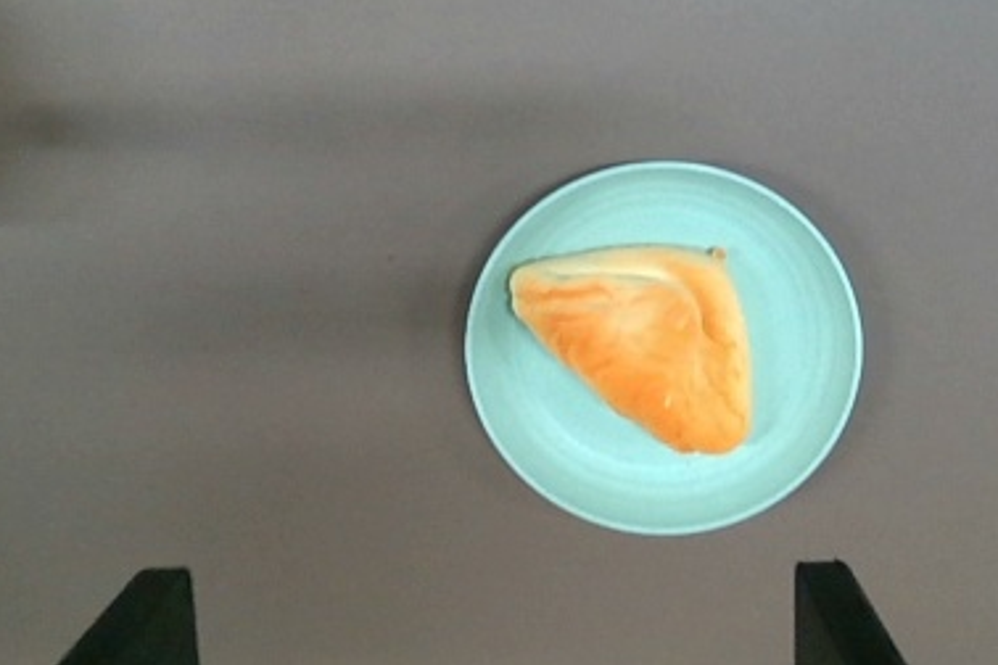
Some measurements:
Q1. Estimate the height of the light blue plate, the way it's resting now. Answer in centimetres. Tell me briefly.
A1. The light blue plate stands 1.8 centimeters high.

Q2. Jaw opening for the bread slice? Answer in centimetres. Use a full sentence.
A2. A grasp on the bread slice requires a jaw opening of about 9.5 centimeters.

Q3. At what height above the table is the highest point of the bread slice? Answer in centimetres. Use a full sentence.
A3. Measured up from the table, the highest point of the bread slice is at 4.6 centimeters.

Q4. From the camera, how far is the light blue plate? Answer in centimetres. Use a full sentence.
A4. The range from the camera to the light blue plate is 53.8 centimeters.

